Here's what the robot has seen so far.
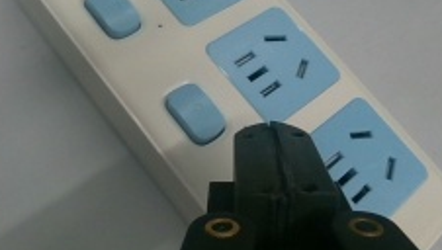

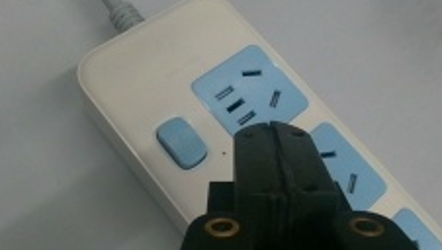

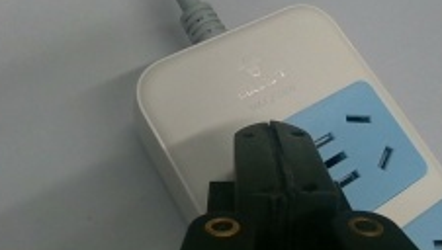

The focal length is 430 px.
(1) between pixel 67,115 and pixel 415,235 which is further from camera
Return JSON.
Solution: {"value": "pixel 67,115"}
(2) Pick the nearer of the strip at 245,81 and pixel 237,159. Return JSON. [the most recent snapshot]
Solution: {"value": "pixel 237,159"}
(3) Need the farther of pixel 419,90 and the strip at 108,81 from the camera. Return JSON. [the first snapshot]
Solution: {"value": "pixel 419,90"}
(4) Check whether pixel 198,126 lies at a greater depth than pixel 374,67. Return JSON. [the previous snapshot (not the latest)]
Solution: {"value": false}
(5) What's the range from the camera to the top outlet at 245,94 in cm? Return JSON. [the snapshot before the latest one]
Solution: {"value_cm": 15.9}
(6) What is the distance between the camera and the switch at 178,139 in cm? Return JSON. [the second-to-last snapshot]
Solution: {"value_cm": 14.7}
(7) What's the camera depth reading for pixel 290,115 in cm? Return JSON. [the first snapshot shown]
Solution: {"value_cm": 13.0}
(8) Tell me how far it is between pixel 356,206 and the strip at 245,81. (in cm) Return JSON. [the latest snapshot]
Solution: {"value_cm": 4.6}
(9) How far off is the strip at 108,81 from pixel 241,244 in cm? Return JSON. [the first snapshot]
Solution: {"value_cm": 7.5}
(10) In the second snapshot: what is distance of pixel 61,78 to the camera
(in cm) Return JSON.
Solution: {"value_cm": 18.3}
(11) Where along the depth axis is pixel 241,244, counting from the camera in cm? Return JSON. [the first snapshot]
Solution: {"value_cm": 6.6}
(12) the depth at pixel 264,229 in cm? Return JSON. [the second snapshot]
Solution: {"value_cm": 7.7}
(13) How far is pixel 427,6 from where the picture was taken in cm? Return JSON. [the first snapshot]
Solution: {"value_cm": 20.6}
